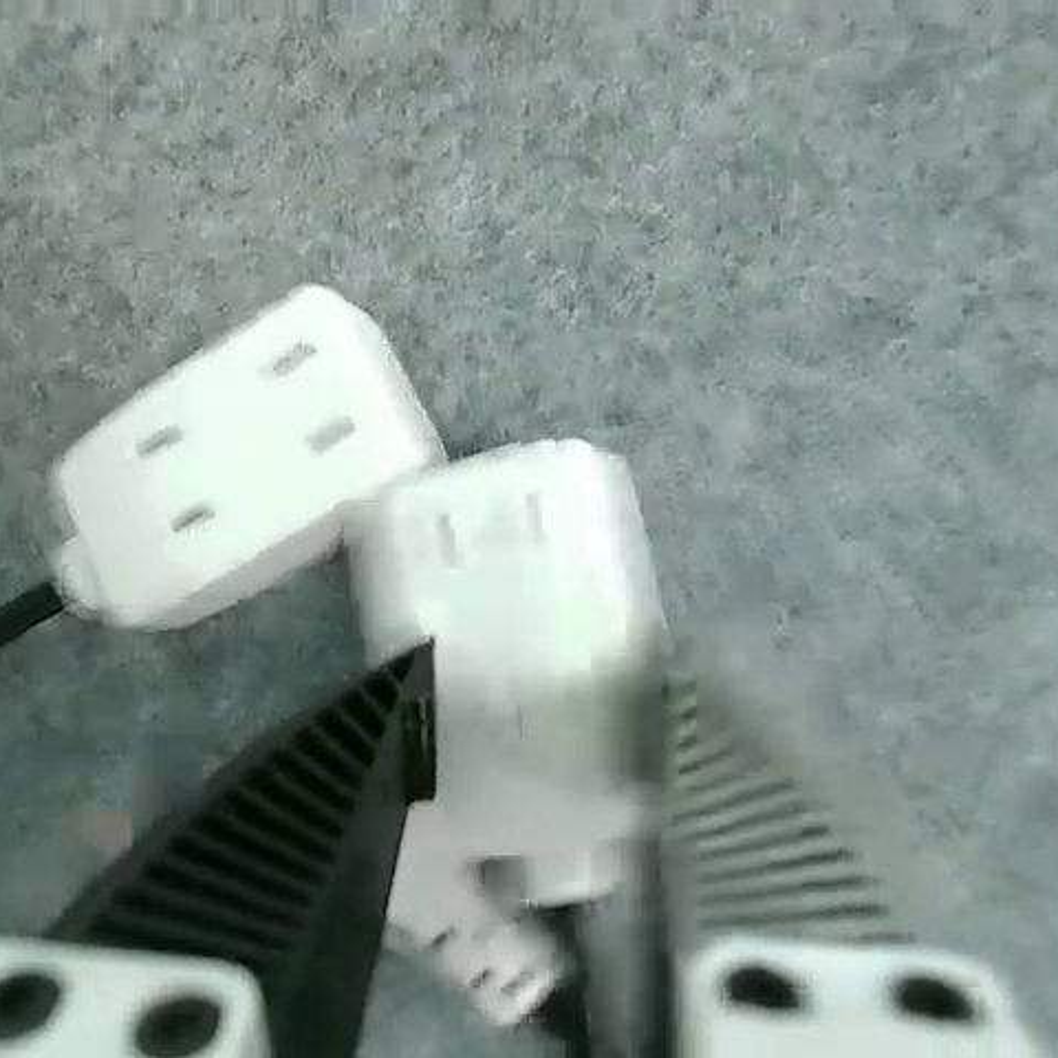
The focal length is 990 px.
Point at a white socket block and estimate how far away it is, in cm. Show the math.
Pixel: (508, 556)
Edges: (478, 457), (570, 897)
Apparent span = √((570 - 478)² + (897 - 457)²) = 450 px
Physical span ≈ 5.4 cm
Depth = focal length · physical span / apparent span = 990 · 5.4 / 450 = 11.9 cm
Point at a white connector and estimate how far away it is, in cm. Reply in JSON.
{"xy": [208, 490], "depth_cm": 12.3}
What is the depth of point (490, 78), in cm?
13.5
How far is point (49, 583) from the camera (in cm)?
13.9
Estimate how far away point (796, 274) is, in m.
0.126
